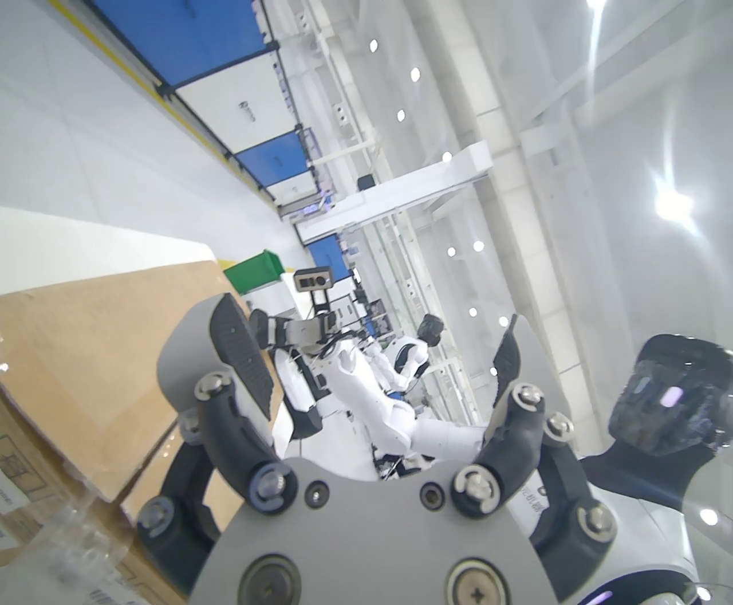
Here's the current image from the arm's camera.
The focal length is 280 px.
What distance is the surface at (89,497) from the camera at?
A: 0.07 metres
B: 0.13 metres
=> B
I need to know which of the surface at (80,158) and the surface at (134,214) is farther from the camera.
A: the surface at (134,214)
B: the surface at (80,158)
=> A
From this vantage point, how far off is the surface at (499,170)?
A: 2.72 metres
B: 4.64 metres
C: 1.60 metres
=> B
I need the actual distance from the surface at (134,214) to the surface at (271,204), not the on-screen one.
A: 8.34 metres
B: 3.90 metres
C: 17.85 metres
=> B
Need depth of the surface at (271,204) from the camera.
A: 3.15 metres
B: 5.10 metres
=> B
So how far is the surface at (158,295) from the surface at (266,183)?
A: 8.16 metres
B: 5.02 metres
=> B
